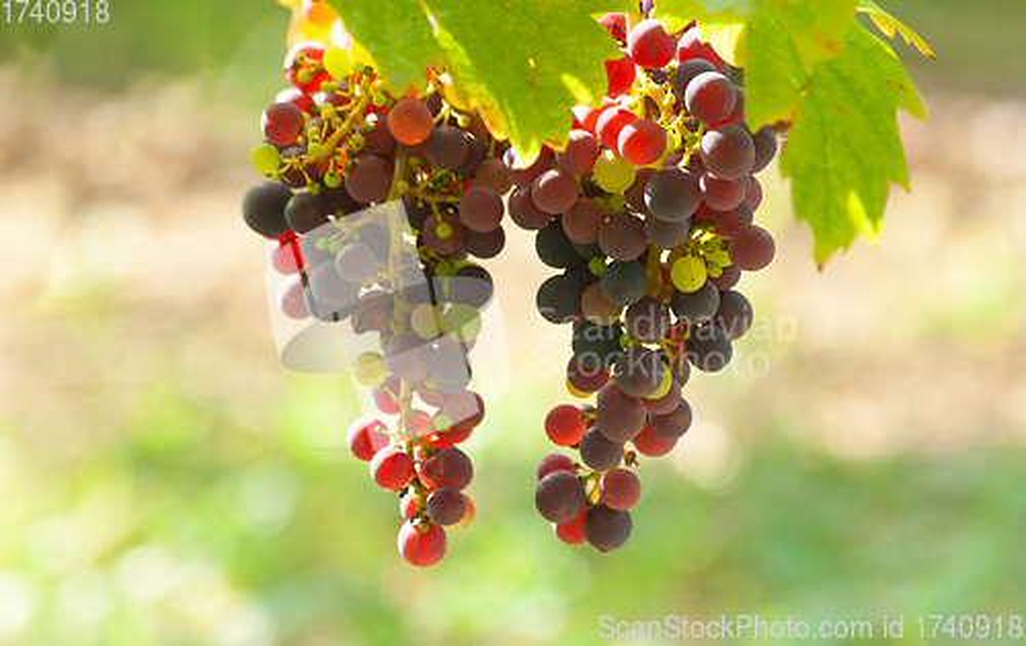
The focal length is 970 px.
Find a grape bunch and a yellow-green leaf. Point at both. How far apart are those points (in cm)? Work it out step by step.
Grape bunch: at (641, 261), depth ≈ 32.1 cm
Yellow-green leaf: at (848, 142), depth ≈ 28.5 cm
Gap in the image plane ≈ 6.5 cm
Depth gap = 32.1 − 28.5 = 3.6 cm
Distance = √(gap in the image plane² + depth gap²) = √(6.5² + 3.6²) = 7.4 cm
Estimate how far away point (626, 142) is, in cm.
28.5
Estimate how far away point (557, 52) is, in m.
0.289
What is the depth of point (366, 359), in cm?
33.1
